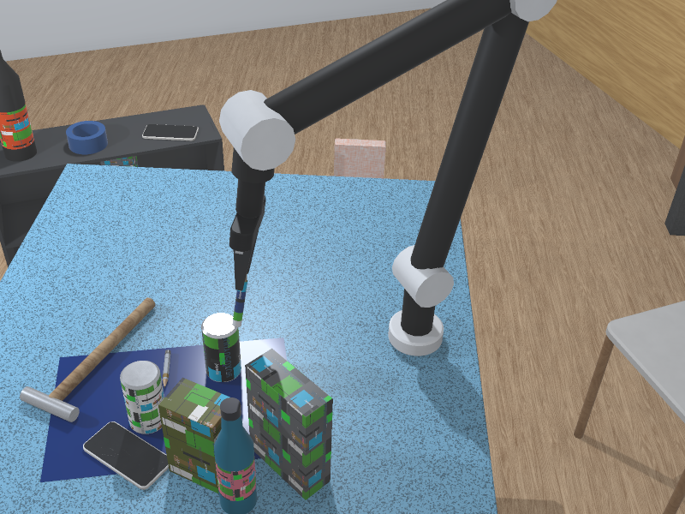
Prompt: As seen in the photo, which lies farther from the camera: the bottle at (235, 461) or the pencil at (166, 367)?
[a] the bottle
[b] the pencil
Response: b

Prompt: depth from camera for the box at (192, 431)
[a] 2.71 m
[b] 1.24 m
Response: b

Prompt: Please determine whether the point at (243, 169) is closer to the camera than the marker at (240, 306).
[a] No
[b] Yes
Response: b

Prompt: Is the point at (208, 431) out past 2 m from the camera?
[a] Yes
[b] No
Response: b

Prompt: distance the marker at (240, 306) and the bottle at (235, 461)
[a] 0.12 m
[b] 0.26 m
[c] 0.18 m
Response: b

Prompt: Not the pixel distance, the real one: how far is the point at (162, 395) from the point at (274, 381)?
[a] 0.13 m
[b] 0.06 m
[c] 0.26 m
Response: c

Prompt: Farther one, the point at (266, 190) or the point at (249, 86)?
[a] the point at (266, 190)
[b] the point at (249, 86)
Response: b

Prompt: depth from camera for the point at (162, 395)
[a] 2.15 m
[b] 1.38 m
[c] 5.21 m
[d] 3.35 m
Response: b

